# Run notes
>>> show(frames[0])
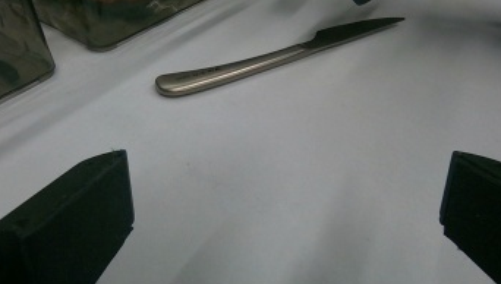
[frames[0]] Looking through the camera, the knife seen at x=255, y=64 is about 21 cm away.
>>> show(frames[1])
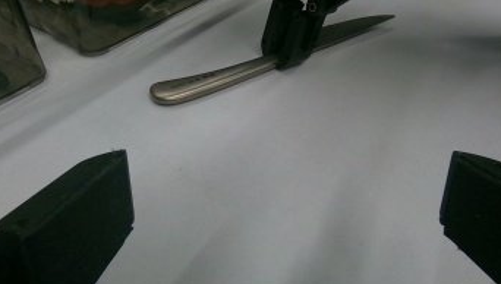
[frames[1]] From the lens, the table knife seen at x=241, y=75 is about 21 cm away.
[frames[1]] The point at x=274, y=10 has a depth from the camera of 22 cm.
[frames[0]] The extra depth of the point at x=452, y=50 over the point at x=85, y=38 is 7 cm.
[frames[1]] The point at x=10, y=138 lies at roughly 16 cm from the camera.
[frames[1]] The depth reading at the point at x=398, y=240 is 14 cm.
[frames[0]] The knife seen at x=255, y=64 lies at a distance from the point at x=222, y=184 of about 10 cm.
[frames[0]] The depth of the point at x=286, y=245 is 14 cm.
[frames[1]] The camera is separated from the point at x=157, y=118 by 18 cm.
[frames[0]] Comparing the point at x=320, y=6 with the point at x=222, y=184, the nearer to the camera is the point at x=222, y=184.
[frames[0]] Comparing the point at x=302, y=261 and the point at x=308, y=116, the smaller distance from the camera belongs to the point at x=302, y=261.
